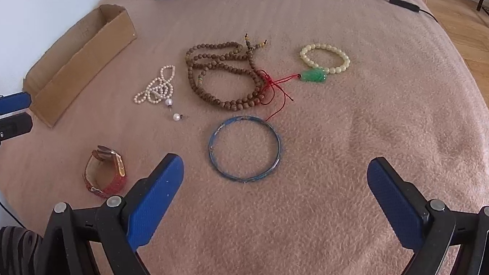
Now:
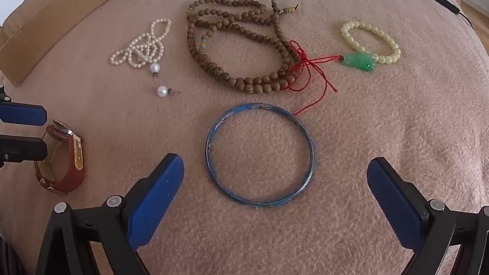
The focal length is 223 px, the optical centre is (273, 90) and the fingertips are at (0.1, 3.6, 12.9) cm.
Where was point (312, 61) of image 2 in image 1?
[276, 81]
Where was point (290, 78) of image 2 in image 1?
[261, 96]
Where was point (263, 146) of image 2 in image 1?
[246, 143]
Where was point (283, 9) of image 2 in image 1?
[255, 46]
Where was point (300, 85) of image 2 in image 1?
[268, 100]
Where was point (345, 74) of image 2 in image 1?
[302, 87]
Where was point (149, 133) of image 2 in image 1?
[170, 145]
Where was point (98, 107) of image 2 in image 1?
[130, 134]
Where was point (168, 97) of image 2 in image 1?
[181, 120]
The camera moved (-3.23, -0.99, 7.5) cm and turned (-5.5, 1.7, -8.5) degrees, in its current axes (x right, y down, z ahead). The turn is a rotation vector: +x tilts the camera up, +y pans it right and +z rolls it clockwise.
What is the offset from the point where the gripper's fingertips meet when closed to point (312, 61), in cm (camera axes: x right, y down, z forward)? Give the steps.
Match in image 1: (276, 81)
Lens distortion: small
Without the rotation = (276, 81) rotated by (5.5, -1.7, 8.5) degrees = (272, 60)
Parallax in x = 272 - 312 = -40 px
Pixels from centre = 272 - 273 = -1 px
Depth = (focal length · move right - pixels from centre · move ahead) / parallax = (223 · (-3.23) - (-1) · 7.5) / (-40) = (-720.29 - (-7.5)) / (-40) = -712.79 / (-40) = 17.8 cm
Right of the camera = (x - centre x) · depth / focal length = (312 - 273) · 17.8 / 223 = 3.1 cm
Down from the camera = (y - centre y) · depth / focal length = (61 - 90) · 17.8 / 223 = -2.3 cm
Offset = (right, down, depth) - fingertips = (3.1, -2.3, 17.8) - (0.1, 3.6, 12.9) = (3.0, -5.9, 4.9) cm
Would the fingertips close on that exact spot? no
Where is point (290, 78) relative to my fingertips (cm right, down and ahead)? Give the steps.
Match in image 1: (261, 96)
Lens distortion: small
Without the rotation = (261, 96) rotated by (5.5, -1.7, 8.5) degrees = (255, 72)
Parallax in x = 255 - 290 = -35 px
Pixels from centre = 255 - 273 = -18 px
Depth = (focal length · move right - pixels from centre · move ahead) / parallax = (223 · (-3.23) - (-18) · 7.5) / (-35) = (-720.29 - (-135)) / (-35) = -585.29 / (-35) = 16.7 cm
Right of the camera = (x - centre x) · depth / focal length = (290 - 273) · 16.7 / 223 = 1.3 cm
Down from the camera = (y - centre y) · depth / focal length = (78 - 90) · 16.7 / 223 = -0.9 cm
Offset = (right, down, depth) - fingertips = (1.3, -0.9, 16.7) - (0.1, 3.6, 12.9) = (1.2, -4.5, 3.8) cm
Would the fingertips close on that exact spot? no
